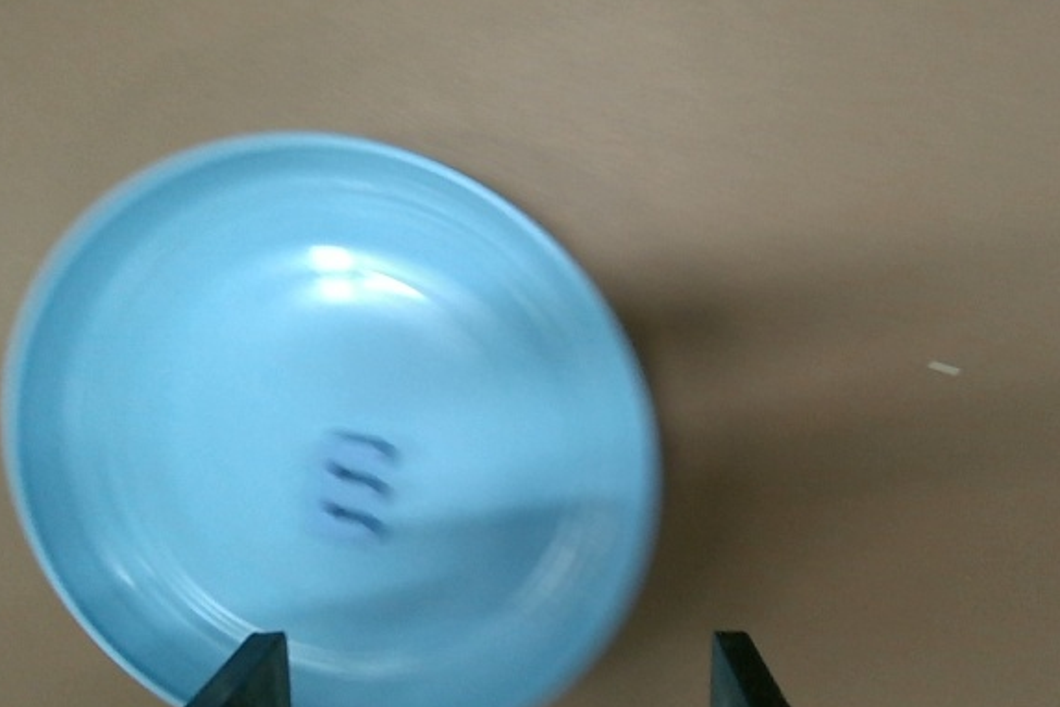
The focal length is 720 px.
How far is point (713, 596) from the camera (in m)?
0.243
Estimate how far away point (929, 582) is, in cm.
23.7
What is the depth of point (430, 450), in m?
0.231
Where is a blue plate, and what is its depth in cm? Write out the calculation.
Position in the image: (322, 400)
Edges: (21, 317), (642, 569)
Apparent size = sqrt((642 - 21)^2 + (569 - 317)^2) = 670 px
Real size: about 19.7 cm
Distance = focal length * real size / apparent size = 720 * 19.7 / 670 = 21.2 cm
